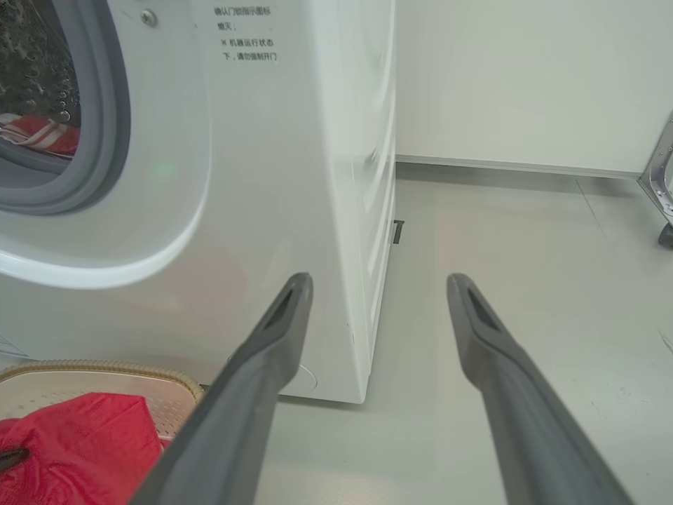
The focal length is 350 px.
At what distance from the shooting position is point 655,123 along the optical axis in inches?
23.94

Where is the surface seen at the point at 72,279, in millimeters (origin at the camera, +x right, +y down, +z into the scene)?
(-261, 27, 357)

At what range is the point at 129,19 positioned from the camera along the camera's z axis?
18.9 centimetres

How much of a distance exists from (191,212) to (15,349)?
0.457 meters

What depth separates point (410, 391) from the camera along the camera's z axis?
464 mm

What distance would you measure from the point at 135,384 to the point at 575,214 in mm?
842

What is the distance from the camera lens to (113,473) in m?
0.308

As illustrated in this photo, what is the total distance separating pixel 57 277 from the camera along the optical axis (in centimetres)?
36.0

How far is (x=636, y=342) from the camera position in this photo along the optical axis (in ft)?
1.584

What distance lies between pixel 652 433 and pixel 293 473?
44.8 centimetres

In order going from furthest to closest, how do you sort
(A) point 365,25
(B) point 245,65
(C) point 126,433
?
(C) point 126,433
(A) point 365,25
(B) point 245,65

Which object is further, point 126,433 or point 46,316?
point 46,316

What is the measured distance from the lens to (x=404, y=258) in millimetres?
657

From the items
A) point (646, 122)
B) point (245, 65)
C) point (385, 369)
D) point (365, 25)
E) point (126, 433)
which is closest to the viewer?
point (245, 65)

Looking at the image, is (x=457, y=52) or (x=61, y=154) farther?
(x=457, y=52)

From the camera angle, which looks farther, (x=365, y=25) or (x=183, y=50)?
(x=365, y=25)

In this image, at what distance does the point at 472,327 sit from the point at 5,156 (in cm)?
45.3

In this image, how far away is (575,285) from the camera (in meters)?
0.574

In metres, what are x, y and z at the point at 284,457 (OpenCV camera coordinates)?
(-0.062, 0.245, 0.417)

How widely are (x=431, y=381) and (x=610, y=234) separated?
52.0 cm

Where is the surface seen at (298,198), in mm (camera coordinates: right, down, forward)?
(-25, -35, 227)

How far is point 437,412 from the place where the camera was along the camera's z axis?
44.0cm

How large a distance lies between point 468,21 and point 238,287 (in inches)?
24.16
